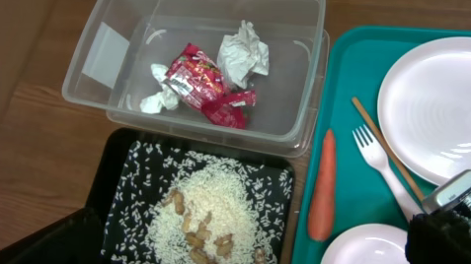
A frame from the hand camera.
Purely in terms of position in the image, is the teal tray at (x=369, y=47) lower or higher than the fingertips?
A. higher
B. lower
A
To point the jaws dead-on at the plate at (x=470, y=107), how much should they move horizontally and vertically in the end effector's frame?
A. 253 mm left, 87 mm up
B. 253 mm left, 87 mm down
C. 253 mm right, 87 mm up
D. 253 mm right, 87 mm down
D
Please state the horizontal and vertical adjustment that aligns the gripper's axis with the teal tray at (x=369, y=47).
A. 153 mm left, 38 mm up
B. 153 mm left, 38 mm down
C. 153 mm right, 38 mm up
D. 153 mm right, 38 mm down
D
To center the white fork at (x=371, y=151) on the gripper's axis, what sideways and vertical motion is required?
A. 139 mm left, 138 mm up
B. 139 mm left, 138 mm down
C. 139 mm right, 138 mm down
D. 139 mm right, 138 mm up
C
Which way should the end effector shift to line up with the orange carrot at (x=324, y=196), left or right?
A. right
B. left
A
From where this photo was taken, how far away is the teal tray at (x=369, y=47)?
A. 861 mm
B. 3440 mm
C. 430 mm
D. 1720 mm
C
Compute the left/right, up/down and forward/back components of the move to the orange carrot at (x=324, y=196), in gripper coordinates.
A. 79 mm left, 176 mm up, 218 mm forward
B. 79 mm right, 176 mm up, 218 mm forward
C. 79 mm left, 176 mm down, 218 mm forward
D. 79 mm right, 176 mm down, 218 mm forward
D
